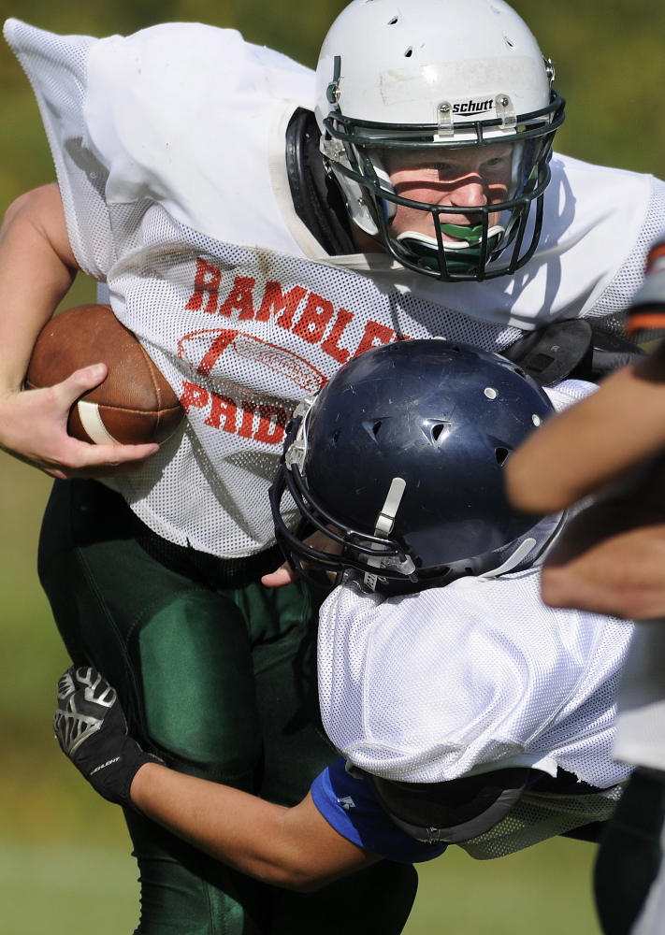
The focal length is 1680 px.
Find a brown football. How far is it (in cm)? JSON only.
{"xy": [122, 385], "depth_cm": 181.4}
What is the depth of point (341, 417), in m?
1.605
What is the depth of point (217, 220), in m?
1.767
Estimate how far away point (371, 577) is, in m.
1.620
